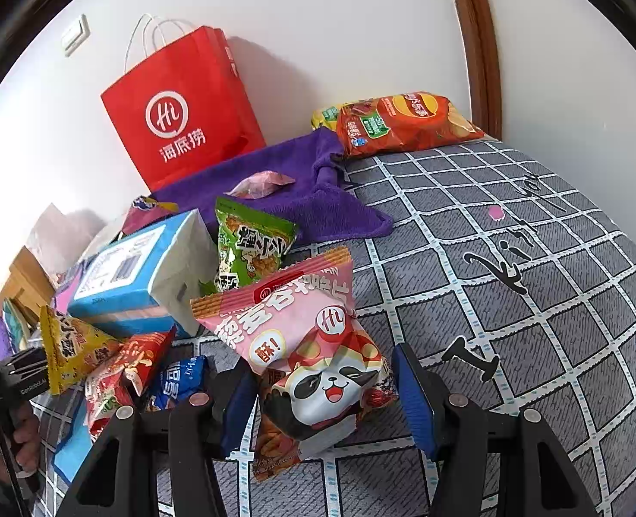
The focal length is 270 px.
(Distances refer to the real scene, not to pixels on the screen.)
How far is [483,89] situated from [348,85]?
0.947 feet

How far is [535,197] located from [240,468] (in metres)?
0.31

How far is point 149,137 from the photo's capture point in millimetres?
362

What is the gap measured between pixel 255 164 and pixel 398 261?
0.943 ft

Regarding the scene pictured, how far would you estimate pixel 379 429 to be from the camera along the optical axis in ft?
0.32

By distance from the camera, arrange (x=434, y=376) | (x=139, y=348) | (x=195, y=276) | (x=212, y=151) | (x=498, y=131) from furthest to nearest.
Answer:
(x=498, y=131), (x=212, y=151), (x=195, y=276), (x=139, y=348), (x=434, y=376)

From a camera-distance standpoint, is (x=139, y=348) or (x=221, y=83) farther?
(x=221, y=83)

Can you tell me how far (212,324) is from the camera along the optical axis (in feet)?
0.32

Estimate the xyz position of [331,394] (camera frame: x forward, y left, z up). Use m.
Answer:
(0.082, -0.004, -0.046)

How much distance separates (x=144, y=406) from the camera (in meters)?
0.12

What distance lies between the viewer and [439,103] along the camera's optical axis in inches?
11.78

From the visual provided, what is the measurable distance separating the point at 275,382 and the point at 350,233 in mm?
141

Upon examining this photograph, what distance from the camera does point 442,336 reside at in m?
0.12

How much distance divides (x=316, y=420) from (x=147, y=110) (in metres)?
0.49

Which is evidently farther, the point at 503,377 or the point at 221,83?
the point at 221,83

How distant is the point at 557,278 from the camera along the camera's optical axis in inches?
4.72

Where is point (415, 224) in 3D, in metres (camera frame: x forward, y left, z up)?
(0.196, -0.075, 0.027)

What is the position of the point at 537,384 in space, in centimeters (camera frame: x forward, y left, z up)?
(8.3, -10.4, -5.7)

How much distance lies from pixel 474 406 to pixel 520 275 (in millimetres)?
113

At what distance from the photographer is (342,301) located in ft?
0.33

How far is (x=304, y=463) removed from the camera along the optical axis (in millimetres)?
92

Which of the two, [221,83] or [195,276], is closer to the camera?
[195,276]

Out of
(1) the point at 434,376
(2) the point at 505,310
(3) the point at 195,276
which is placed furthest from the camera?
(3) the point at 195,276
